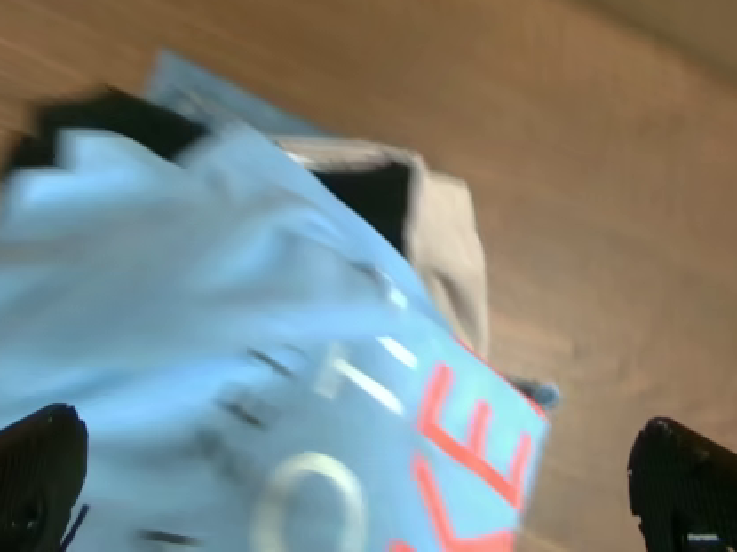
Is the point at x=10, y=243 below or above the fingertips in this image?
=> above
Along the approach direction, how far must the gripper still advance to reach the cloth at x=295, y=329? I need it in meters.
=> ~0.099m
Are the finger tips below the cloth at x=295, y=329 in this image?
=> yes
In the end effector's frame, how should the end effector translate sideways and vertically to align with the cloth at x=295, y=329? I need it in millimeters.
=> 23mm left / 49mm down
